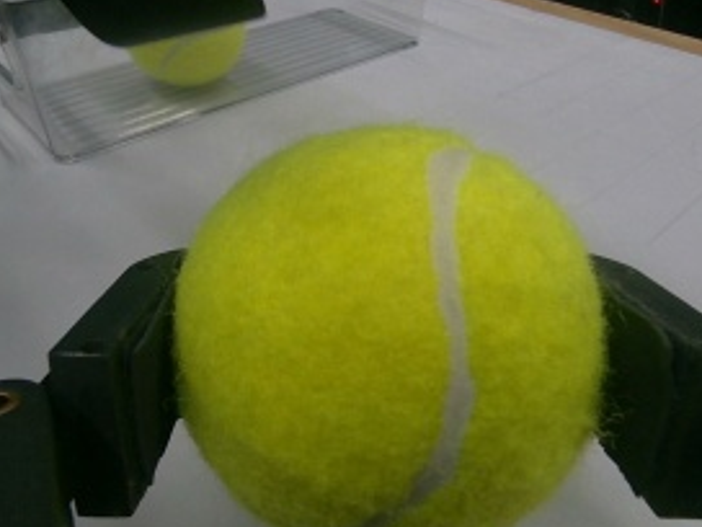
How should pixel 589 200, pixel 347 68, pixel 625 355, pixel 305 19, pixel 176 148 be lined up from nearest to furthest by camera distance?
pixel 625 355, pixel 589 200, pixel 176 148, pixel 305 19, pixel 347 68

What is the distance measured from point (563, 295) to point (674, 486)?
2.7 centimetres

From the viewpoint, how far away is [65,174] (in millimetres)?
248

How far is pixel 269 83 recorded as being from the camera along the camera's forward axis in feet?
1.05

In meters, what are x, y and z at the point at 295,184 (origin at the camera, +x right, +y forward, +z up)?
(-0.006, 0.061, 0.009)

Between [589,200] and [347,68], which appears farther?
[347,68]

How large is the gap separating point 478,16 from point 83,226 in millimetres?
341

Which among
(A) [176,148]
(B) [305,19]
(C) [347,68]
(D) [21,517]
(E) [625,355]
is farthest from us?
(C) [347,68]

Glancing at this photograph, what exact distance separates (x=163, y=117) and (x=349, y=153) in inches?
9.90

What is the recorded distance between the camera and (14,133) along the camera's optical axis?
0.901ft

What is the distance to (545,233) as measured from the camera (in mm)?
64

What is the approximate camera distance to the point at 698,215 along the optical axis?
9.38 inches

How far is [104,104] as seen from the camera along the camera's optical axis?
0.27m

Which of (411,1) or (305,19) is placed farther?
(411,1)

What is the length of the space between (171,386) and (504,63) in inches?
13.55

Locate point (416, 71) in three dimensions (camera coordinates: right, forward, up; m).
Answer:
(0.040, 0.348, 0.118)

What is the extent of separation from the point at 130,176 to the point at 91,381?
20.8 centimetres

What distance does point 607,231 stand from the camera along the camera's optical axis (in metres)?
0.23

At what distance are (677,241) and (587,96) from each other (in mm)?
133

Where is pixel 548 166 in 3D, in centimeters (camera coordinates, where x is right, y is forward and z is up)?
(9.2, 26.5, 4.5)

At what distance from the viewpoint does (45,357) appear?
169 mm

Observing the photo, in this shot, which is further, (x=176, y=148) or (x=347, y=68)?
(x=347, y=68)

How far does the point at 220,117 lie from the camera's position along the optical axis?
0.964 feet
